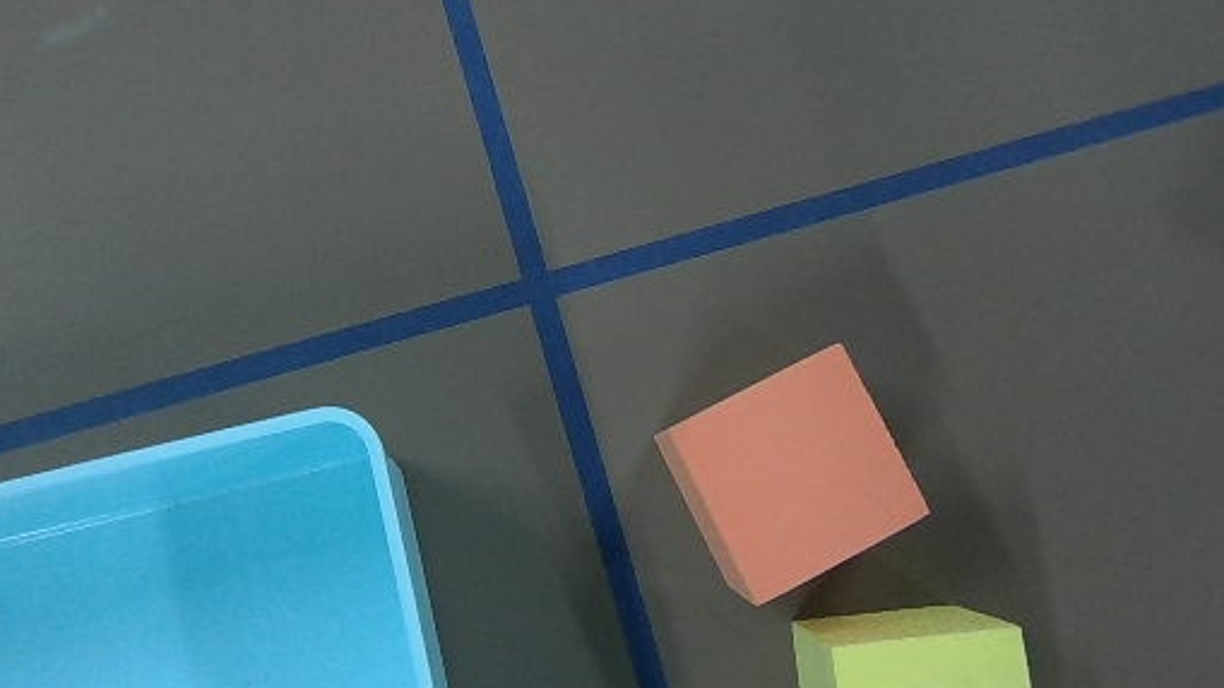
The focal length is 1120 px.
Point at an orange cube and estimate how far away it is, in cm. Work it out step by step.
Position in the image: (794, 479)
Edge pixels: (748, 387), (836, 563)
Size in the image = √((836 - 748)² + (563 - 387)²) = 197 px
Actual size ≈ 6.1 cm
Distance from the camera = focal length × actual size / size in the image = 1120 × 6.1 / 197 = 34.7 cm
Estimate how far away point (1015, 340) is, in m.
0.418
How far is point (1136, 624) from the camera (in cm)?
40.6
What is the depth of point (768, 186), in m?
0.423
